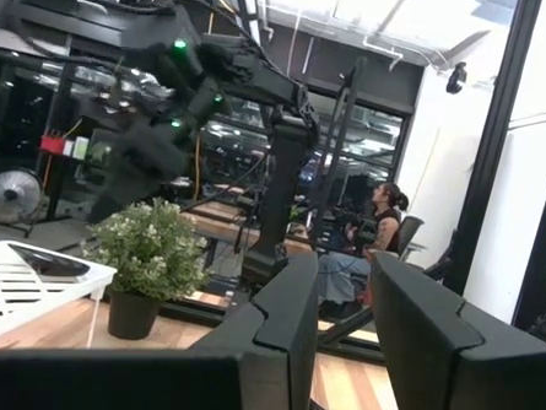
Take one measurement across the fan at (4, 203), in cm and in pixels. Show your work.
Physical size ≈ 45.7 cm
Endpoints: (0, 224), (12, 171)
Size in pixels = sqrt((12 - 0)^2 + (224 - 171)^2) = 54 px
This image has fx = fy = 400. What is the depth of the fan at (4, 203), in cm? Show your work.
Depth = focal length * physical size / size in pixels = 400 * 45.7 / 54 = 338.5 cm
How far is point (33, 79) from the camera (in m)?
3.88
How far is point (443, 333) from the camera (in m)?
0.06
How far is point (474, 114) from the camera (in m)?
4.04
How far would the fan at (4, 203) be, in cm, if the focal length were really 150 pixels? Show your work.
Depth = focal length * physical size / size in pixels = 150 * 45.7 / 54 = 126.9 cm
